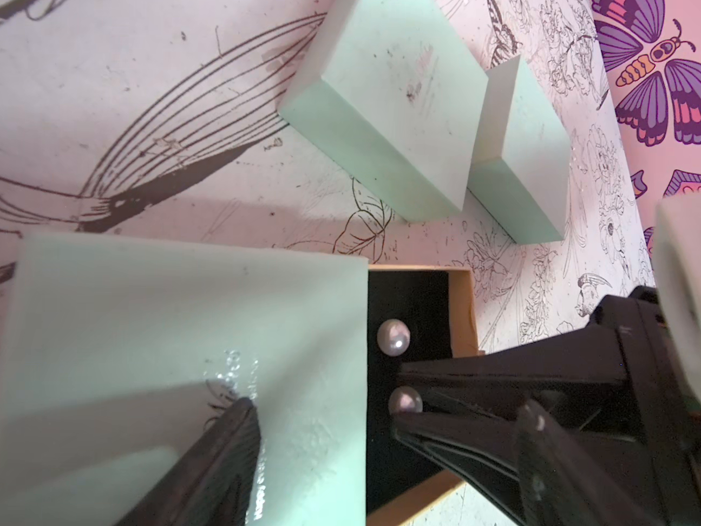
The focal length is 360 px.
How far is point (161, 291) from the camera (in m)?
0.087
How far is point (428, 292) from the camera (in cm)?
17.8
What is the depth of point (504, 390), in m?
0.134
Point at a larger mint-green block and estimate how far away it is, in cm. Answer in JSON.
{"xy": [382, 100], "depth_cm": 15.1}
